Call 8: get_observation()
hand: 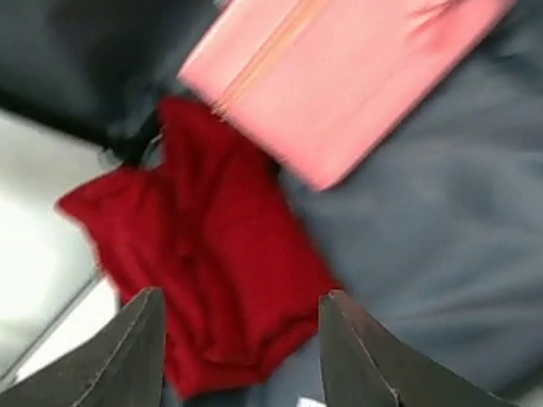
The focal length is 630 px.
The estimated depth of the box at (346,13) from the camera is 16.3 in.
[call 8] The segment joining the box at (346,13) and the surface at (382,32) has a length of 1.1 in.
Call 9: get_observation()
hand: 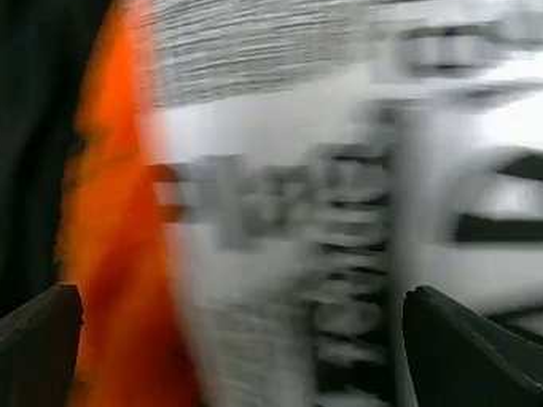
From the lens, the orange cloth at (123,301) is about 6.7 in away.
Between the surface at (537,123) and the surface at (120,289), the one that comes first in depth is the surface at (537,123).
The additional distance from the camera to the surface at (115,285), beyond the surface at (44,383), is 2.0 in.
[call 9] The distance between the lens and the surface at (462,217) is 5.9 in.
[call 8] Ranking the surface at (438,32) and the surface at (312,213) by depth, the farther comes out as the surface at (312,213).
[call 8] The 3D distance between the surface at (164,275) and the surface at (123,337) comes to 13.9 in.
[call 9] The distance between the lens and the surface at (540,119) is 5.8 in.
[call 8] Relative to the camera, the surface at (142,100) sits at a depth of 24.1 in.
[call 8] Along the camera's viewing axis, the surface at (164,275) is 17.9 in out.
